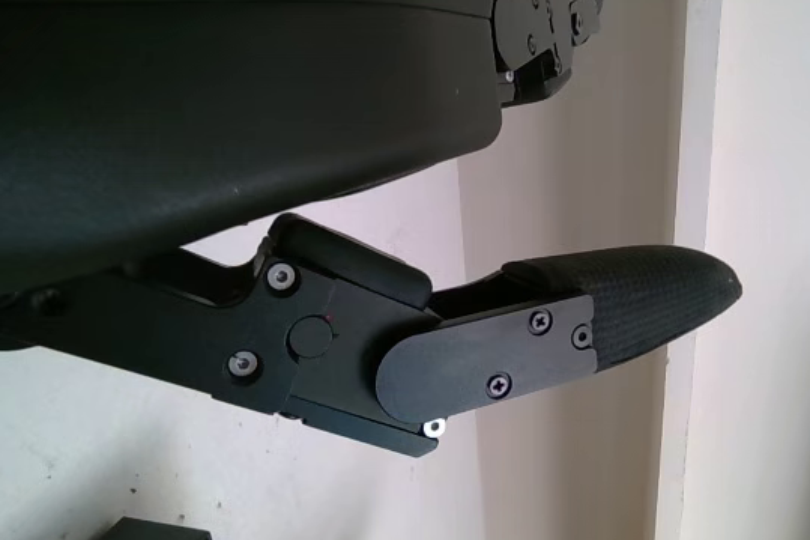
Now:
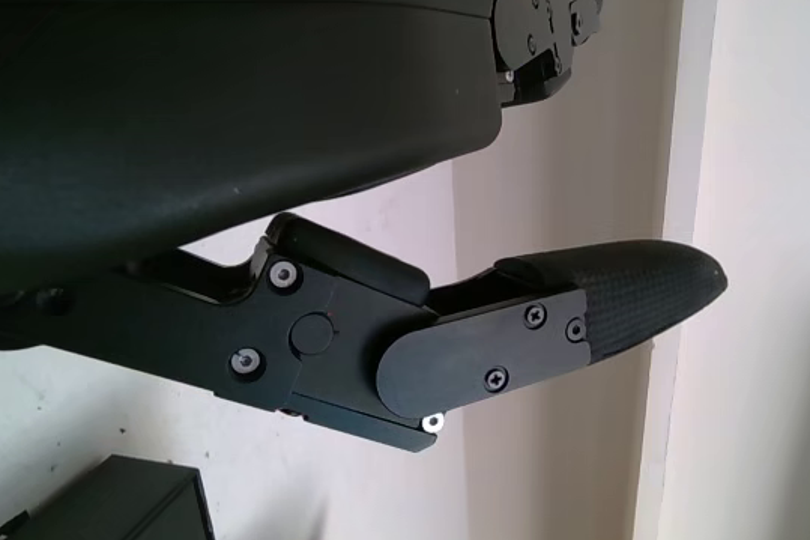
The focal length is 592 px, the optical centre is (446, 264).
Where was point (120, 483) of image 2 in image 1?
out of view
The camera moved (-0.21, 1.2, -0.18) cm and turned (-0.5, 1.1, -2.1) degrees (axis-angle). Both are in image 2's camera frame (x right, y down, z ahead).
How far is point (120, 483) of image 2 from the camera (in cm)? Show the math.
Match in image 1: out of view, so can't triangulate
Estimated depth ≈ 14.9 cm
